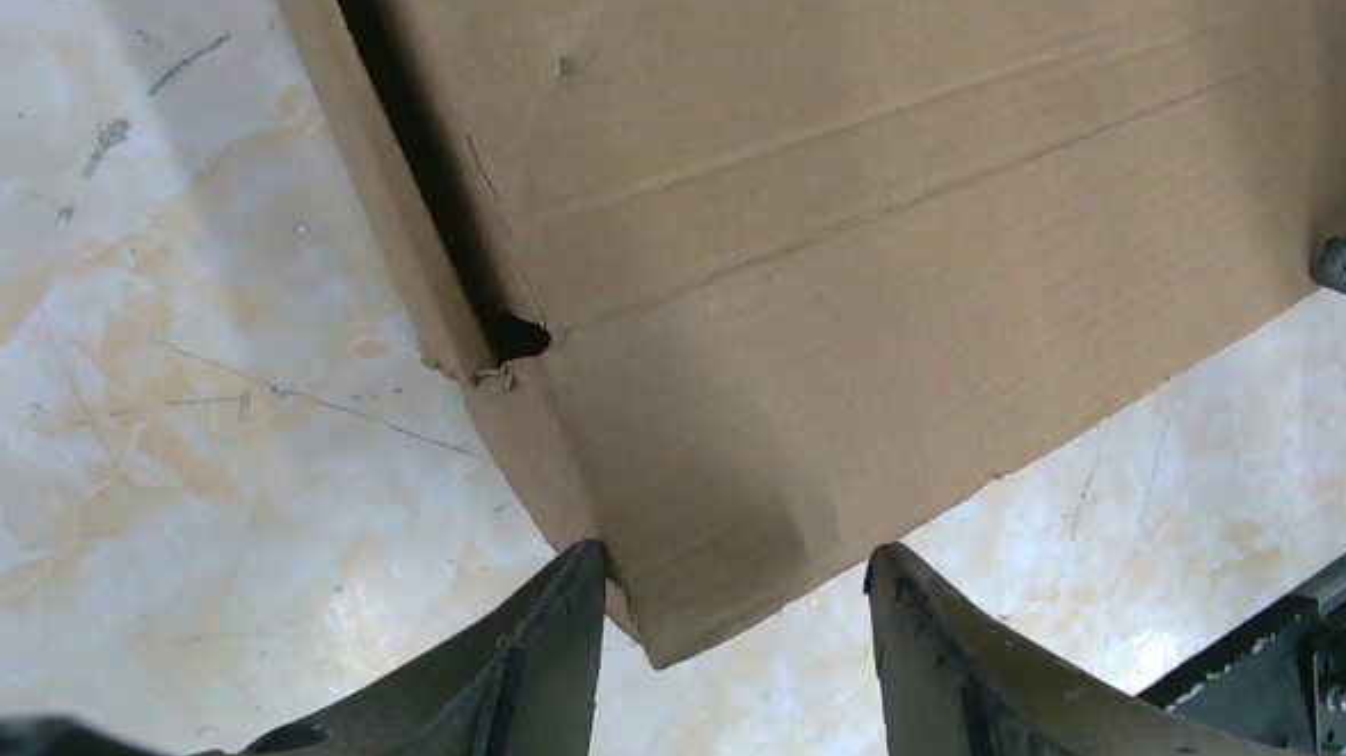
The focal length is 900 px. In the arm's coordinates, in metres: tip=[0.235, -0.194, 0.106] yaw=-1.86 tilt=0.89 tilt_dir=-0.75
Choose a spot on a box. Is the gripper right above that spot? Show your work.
Box: at (869, 199)
Spot straight below the gripper: (741, 562)
Gap right in the picture ~ 0.028 m
Gap up in the picture ~ 0.063 m
Picture right, in the arm's axes = (cos(yaw), sin(yaw)) = (cos(-1.86), sin(-1.86)) = (-0.285, -0.958)
Picture up, in the arm's axes = (-sin(yaw), cos(yaw)) = (0.958, -0.285)
Move = gap right * picture right + gap up * picture up = 0.028 * (-0.285, -0.958) + 0.063 * (0.958, -0.285) = (0.052, -0.045) m
Target = tip + move = (0.235, -0.194) + (0.052, -0.045) = (0.287, -0.239) m
Distance to move = sqrt(0.052**2 + (-0.045)**2) = 0.069 m
Lined up (within 0.02 m)? 0.069 >= 0.02, so no
